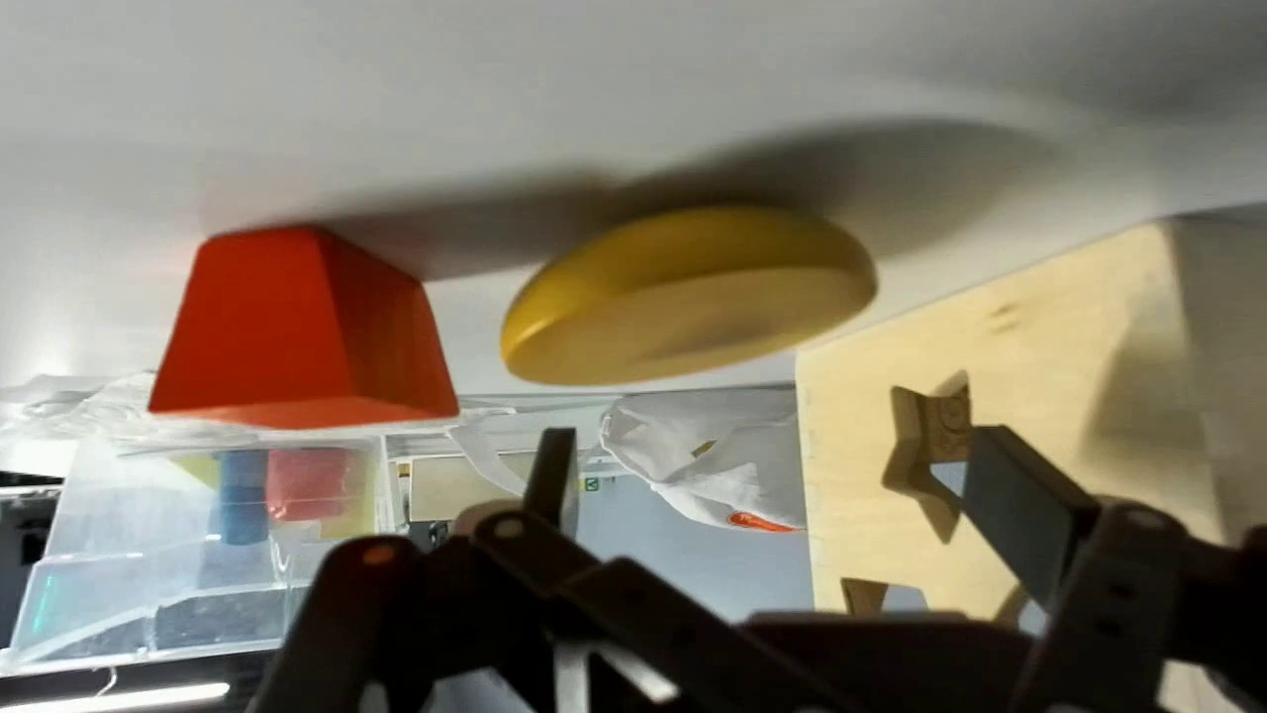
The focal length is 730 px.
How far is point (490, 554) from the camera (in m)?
0.109
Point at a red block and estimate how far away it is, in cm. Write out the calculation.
Pixel: (305, 340)
Edges: (171, 337), (433, 318)
Size in pixels = √((433 − 171)² + (337 − 318)²) = 263 px
True size ≈ 4.9 cm
Distance = focal length × true size ÷ size in pixels = 730 × 4.9 ÷ 263 = 13.6 cm
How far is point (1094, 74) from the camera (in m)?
0.095
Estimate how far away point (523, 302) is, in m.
0.126
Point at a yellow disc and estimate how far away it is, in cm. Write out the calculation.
Pixel: (706, 285)
Edges: (503, 331), (864, 252)
Size in pixels = √((864 − 503)² + (331 − 252)²) = 370 px
True size ≈ 6.4 cm
Distance = focal length × true size ÷ size in pixels = 730 × 6.4 ÷ 370 = 12.6 cm
